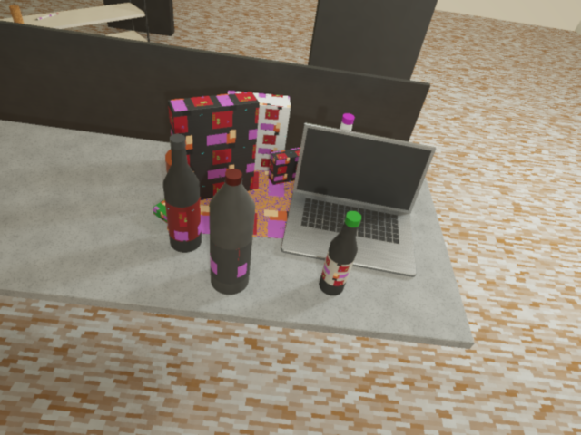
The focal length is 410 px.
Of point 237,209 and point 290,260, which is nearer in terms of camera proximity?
point 237,209

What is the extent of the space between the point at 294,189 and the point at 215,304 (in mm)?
423

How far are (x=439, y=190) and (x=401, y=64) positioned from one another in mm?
752

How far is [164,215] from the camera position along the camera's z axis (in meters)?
1.024

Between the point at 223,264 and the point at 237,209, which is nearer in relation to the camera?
the point at 237,209

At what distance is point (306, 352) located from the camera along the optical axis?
5.117ft

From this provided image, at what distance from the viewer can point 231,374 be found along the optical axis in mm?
1462

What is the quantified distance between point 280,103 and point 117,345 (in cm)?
105.0

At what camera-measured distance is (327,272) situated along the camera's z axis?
904 millimetres

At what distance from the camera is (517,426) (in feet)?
4.784

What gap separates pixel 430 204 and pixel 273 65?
0.700 metres

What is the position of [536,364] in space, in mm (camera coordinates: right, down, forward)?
(986, 592, 1645)

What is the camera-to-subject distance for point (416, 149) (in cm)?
105.2

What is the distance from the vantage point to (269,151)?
1.191 meters

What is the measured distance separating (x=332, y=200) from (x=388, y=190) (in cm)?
15.8

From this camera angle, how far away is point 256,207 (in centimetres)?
112.2

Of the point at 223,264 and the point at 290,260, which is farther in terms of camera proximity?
the point at 290,260

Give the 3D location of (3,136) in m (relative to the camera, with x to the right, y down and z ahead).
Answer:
(-0.845, -0.239, 1.205)

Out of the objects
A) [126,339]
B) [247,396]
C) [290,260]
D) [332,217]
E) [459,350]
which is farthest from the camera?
[459,350]

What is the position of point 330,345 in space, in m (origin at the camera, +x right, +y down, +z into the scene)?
(0.157, 0.499, 1.591)

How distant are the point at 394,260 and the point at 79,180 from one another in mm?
864

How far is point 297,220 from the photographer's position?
1089 mm

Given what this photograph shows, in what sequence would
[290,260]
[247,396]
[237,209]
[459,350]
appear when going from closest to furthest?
[237,209]
[290,260]
[247,396]
[459,350]
